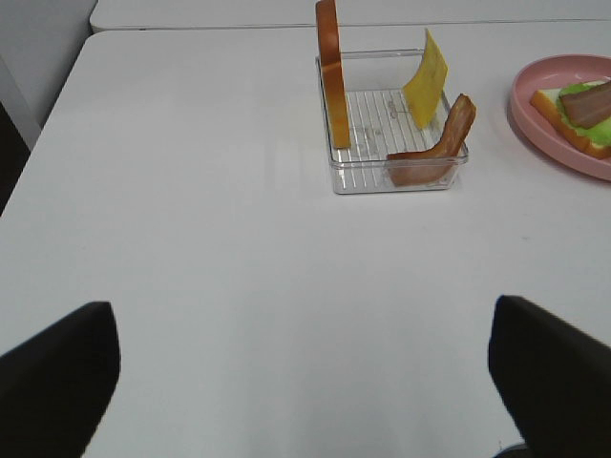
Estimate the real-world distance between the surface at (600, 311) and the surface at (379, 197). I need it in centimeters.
It's about 21.3 centimeters.

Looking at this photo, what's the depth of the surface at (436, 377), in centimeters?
The surface at (436, 377) sits about 36.0 centimeters away.

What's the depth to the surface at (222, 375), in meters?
The camera is 0.362 meters from the surface at (222, 375).

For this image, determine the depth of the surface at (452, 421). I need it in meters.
Maybe 0.339 meters.

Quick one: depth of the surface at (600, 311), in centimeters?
39.6 centimeters from the camera.

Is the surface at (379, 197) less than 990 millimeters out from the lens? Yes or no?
Yes.

